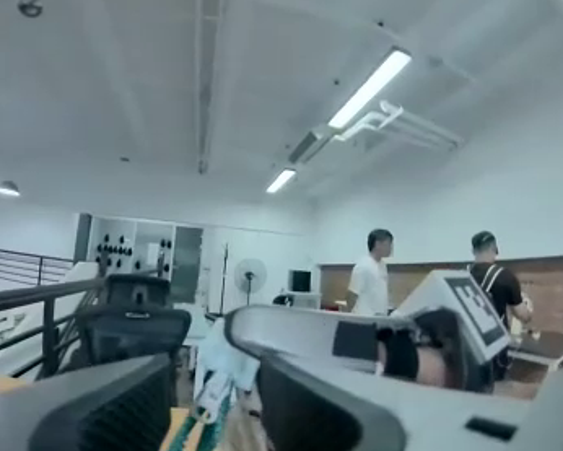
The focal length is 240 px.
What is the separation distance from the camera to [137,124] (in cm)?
333.4

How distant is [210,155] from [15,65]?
11.146 feet

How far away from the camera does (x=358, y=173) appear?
4854 millimetres

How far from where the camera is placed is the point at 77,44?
1712 mm

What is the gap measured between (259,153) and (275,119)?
1.127 meters

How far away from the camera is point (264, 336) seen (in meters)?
0.115

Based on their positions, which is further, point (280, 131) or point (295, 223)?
point (295, 223)

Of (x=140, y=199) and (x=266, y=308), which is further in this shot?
(x=140, y=199)

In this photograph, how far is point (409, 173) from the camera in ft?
12.239

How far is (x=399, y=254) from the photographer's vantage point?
12.240 feet

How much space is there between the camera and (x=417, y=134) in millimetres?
2655

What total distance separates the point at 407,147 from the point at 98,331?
4.409 metres

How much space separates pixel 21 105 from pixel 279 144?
437.1cm

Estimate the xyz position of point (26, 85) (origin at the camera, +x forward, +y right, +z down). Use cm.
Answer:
(192.8, -328.8, -201.9)

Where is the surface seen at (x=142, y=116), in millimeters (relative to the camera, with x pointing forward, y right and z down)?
(3214, -2073, -1744)

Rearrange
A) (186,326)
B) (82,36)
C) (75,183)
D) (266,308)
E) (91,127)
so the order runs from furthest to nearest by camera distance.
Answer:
(75,183), (91,127), (82,36), (186,326), (266,308)

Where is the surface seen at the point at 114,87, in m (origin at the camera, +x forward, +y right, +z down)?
(2.475, -2.069, -1.873)

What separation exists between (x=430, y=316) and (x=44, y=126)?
5.217 metres

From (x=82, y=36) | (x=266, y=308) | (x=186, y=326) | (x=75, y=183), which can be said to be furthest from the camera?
(x=75, y=183)

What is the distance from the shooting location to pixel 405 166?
12.486ft

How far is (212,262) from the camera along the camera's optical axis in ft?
17.074

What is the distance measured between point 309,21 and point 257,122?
1839 mm

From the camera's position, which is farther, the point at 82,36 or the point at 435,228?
the point at 435,228
